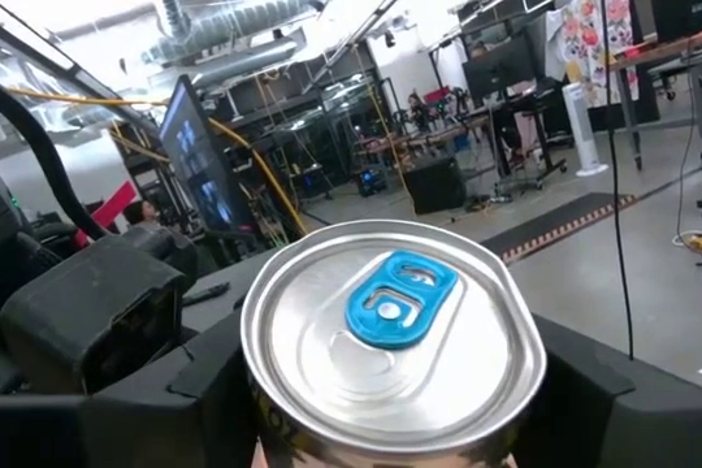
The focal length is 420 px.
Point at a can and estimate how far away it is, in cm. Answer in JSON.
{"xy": [395, 355], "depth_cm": 8.6}
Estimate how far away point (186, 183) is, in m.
1.265
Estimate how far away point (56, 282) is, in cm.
13.6
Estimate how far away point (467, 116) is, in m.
4.506
